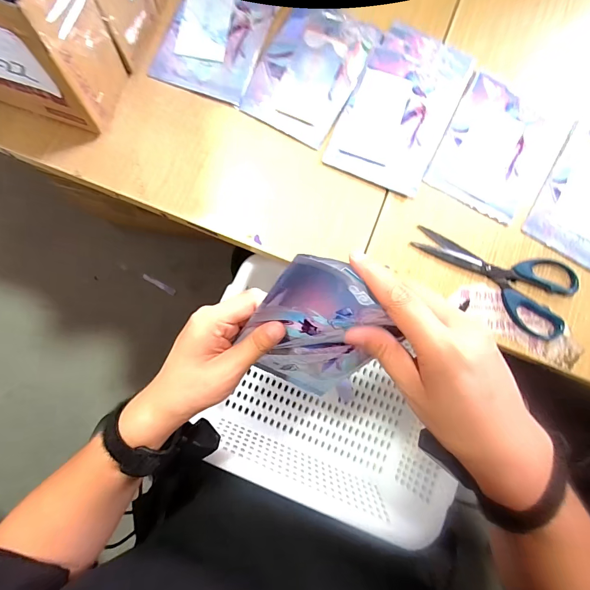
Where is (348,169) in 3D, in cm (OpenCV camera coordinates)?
(6.5, -15.3, 41.8)

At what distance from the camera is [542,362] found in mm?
403

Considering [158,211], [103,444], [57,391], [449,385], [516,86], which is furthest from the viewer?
[57,391]

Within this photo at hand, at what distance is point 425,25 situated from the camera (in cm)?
45.7

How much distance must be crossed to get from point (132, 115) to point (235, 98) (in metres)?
0.13

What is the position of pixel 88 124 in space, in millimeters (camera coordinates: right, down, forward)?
(-233, -192, 387)

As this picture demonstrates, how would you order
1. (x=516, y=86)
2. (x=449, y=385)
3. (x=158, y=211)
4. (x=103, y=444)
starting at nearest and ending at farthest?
(x=449, y=385) → (x=103, y=444) → (x=158, y=211) → (x=516, y=86)

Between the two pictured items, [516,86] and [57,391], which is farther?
[57,391]

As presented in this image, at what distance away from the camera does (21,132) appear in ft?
1.32

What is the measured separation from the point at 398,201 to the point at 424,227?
4.5cm

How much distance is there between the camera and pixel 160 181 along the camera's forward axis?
405 mm

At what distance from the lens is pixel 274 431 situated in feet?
1.66

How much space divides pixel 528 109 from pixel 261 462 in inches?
22.27

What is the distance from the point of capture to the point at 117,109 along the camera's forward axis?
411 millimetres

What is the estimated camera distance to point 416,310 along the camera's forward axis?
22.2 centimetres

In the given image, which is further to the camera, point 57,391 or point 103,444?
point 57,391

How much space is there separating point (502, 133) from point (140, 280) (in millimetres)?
1086

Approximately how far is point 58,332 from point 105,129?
0.90 meters

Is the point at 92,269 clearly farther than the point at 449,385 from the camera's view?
Yes

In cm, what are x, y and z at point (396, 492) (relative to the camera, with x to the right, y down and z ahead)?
(13.8, 26.9, 46.8)

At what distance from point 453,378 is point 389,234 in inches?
9.21

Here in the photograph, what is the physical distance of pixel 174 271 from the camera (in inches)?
46.97

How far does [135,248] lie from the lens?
45.12 inches
